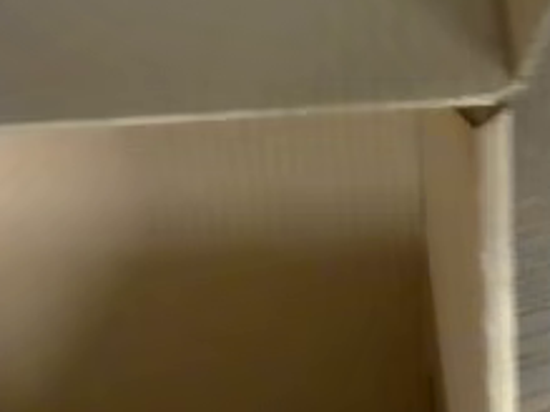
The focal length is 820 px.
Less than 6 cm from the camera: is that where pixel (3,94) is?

No

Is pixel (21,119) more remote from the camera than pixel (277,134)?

No

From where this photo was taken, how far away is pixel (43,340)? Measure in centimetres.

23.5 cm

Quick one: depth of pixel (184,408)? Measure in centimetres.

23.7 cm

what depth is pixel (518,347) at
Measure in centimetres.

22.2 cm

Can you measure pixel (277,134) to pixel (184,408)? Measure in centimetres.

8.2 cm

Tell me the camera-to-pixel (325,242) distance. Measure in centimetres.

22.0 cm

